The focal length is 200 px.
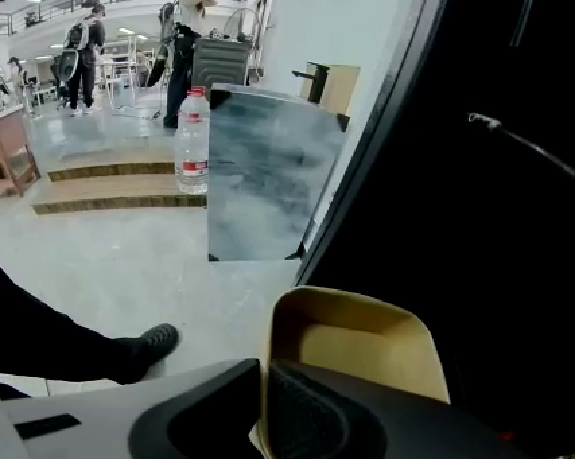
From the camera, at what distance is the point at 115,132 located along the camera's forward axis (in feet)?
5.48

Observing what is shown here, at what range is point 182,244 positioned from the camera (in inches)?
44.16

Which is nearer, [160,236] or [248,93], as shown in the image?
[248,93]

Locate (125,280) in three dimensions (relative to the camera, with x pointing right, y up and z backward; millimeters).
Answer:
(-835, -242, -835)

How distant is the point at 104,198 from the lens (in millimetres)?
1118

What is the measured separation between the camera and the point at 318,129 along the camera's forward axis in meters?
0.77

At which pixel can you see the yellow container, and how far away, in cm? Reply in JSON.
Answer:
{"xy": [365, 343], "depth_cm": 16.5}

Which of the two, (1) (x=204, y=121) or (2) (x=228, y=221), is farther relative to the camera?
(1) (x=204, y=121)

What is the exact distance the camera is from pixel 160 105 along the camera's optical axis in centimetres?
252.8

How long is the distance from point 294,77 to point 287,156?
0.99 m

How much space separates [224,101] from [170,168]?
3.736 feet

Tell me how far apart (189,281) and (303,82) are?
1.39 metres

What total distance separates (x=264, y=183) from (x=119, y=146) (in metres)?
1.68

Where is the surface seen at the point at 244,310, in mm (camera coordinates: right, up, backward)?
(-209, -396, -927)

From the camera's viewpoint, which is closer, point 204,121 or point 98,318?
point 98,318

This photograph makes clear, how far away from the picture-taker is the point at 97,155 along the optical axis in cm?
133.5

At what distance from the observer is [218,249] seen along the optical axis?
1.04 meters

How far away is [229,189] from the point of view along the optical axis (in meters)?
0.83
